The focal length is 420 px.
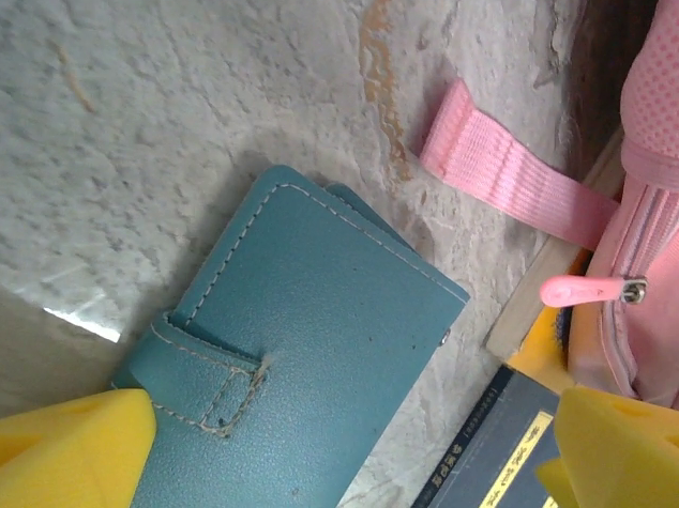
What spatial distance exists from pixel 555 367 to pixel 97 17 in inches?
10.69

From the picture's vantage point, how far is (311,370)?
4.16 inches

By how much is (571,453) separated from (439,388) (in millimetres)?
117

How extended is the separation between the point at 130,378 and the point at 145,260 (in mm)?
26

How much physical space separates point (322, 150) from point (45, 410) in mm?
79

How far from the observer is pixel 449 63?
4.67 inches

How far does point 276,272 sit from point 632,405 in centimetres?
7.7

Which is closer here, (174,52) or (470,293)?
(174,52)

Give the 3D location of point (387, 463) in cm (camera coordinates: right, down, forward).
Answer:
(2.3, 10.0, 19.9)

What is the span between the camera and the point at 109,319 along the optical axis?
88mm

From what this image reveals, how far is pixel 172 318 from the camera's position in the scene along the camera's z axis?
9.0cm

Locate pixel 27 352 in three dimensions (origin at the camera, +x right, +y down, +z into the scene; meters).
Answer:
(-0.060, 0.019, 0.081)

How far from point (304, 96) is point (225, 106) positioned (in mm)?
19

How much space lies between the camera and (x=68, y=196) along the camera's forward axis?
2.94 inches

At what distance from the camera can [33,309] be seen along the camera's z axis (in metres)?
0.079

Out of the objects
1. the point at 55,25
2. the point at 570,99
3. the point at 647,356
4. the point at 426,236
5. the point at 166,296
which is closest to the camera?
the point at 55,25

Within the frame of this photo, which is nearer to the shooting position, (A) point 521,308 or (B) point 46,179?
(B) point 46,179

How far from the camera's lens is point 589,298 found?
6.38 inches

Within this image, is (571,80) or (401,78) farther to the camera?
(571,80)

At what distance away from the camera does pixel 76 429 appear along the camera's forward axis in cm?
7.2

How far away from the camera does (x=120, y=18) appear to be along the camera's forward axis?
6.9 centimetres

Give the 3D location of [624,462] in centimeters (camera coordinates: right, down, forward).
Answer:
(4.9, 3.6, 7.0)

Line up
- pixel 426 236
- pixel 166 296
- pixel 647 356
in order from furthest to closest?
pixel 647 356, pixel 426 236, pixel 166 296
